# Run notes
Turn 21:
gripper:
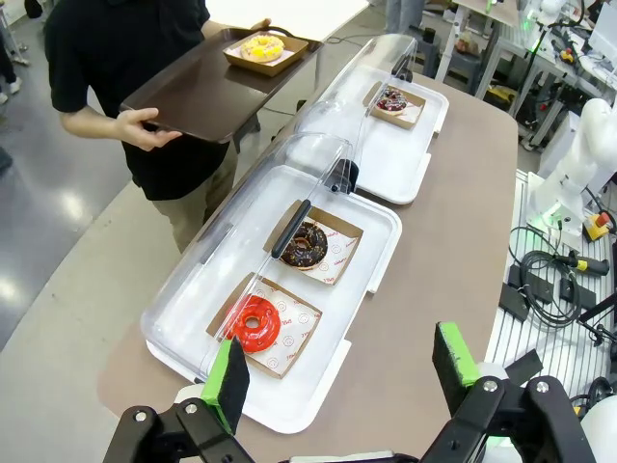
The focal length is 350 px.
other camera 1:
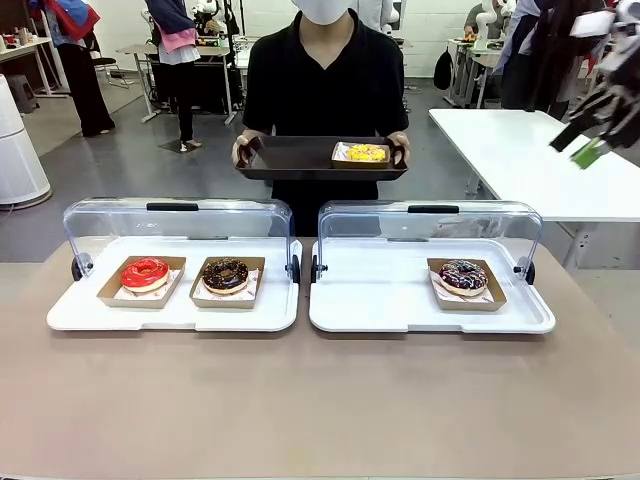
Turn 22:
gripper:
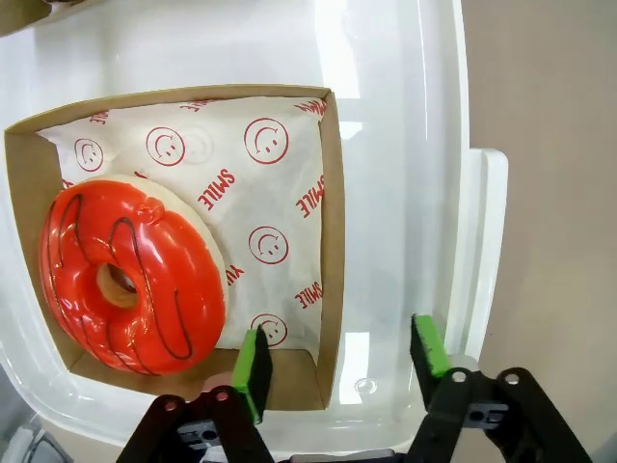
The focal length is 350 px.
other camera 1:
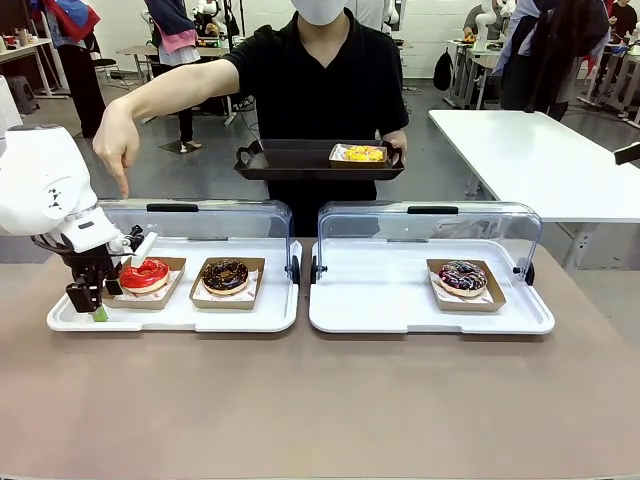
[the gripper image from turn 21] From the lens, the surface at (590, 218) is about 1123 mm away.
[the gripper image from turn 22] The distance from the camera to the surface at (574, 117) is 135 mm.
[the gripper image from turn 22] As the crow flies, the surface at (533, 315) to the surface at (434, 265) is 79 mm.
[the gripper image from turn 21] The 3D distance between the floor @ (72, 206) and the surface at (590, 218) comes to 2644 mm.
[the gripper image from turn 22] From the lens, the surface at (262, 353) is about 135 mm away.
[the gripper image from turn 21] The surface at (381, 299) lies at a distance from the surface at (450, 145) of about 587 mm.
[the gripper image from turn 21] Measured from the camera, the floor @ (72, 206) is 1742 mm away.
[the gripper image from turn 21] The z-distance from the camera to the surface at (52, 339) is 1330 mm.
